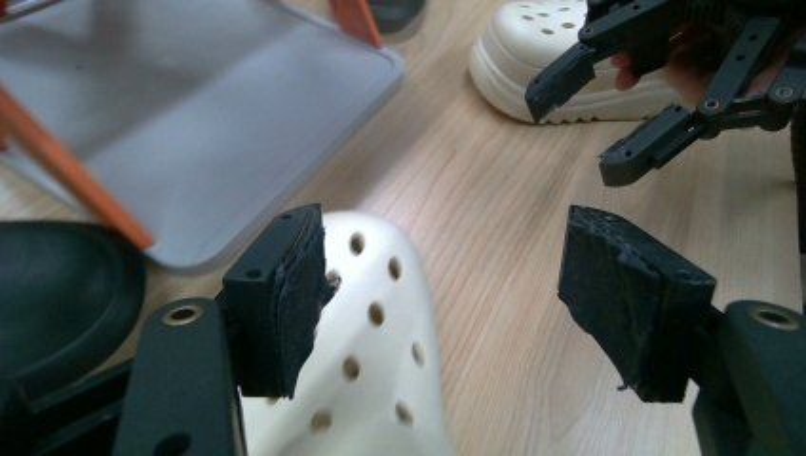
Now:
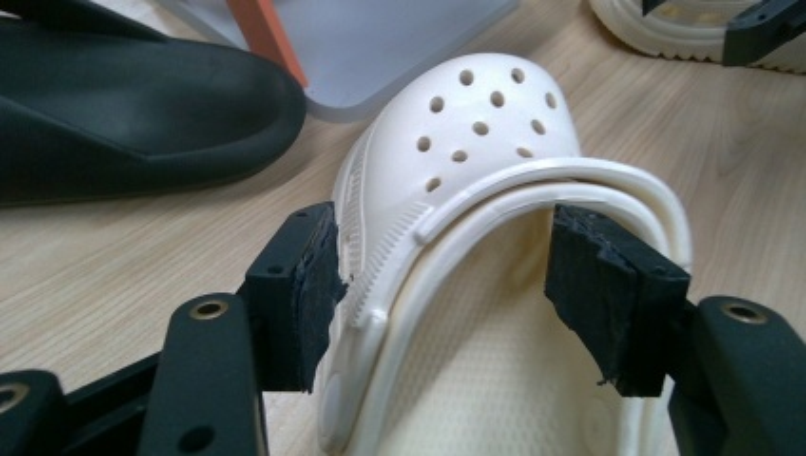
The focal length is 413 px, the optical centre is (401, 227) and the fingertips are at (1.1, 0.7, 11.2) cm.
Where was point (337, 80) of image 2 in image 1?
[189, 229]
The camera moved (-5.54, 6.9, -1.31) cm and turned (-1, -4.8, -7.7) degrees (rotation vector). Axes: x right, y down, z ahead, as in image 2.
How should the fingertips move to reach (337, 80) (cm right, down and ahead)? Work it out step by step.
Same point in image 1: (189, 229)
Lens distortion: small
Without the rotation = (189, 229) rotated by (1, 4.8, 7.7) degrees = (233, 197)
Shift in y = 197 - 80 = 117 px
Pixels from centre = 197 - 227 = -30 px
Depth = (focal length * move down - pixels from centre * move ahead) / shift = (413 * 6.9 - (-30) * (-1.31)) / 117 = (2849.7 - 39.3) / 117 = 2810.4 / 117 = 24.0 cm
Right of the camera = (x - centre x) * depth / focal length = (337 - 401) * 24.0 / 413 = -3.7 cm
Down from the camera = (y - centre y) * depth / focal length = (80 - 227) * 24.0 / 413 = -8.5 cm
From the fingertips = (right, down, depth) - fingertips = (-3.7, -8.5, 24.0) - (1.1, 0.7, 11.2) = (-4.8, -9.2, 12.8) cm
Between the fingers? no
